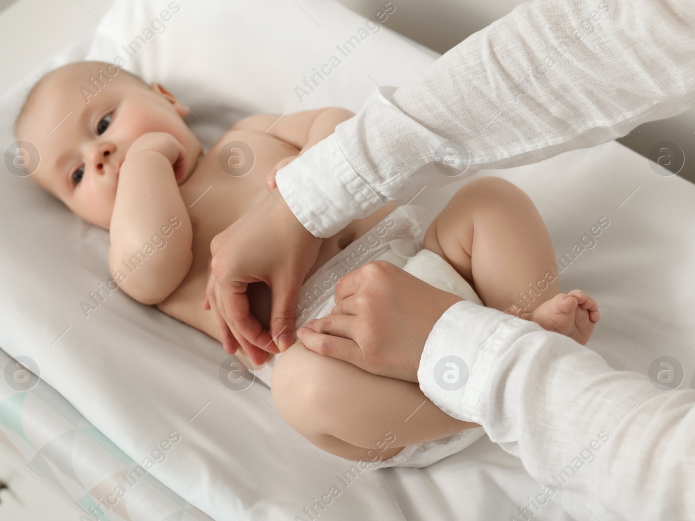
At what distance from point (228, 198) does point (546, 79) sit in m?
0.60

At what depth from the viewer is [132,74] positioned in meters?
1.31

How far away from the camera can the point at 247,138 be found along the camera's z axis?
1201 mm

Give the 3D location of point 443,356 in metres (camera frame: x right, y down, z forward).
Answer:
(0.10, 0.10, 0.67)

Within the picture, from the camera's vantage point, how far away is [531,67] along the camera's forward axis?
74 centimetres

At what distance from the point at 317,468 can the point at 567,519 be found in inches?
12.7

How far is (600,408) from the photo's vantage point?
0.53m

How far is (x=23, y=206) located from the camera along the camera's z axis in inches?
44.5

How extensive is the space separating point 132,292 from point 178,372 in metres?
0.18

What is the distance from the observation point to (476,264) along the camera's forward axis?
35.0 inches

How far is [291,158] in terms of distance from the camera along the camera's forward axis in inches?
41.1

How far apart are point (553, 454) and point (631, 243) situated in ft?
1.73

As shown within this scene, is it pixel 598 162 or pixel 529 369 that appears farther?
pixel 598 162

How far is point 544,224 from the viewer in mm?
999

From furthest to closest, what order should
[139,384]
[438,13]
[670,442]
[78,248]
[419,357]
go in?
[438,13] → [78,248] → [139,384] → [419,357] → [670,442]

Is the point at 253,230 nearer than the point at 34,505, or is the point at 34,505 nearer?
the point at 253,230

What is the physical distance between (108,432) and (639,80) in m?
0.80

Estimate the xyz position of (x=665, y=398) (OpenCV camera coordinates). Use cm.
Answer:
(26, 11, 52)

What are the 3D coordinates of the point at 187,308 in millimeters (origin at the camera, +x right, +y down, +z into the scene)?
(-271, 81, 1062)

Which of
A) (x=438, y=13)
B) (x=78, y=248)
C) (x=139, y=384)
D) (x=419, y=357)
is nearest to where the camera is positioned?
(x=419, y=357)

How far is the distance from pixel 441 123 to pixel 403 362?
0.29 meters

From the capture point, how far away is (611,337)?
924 millimetres
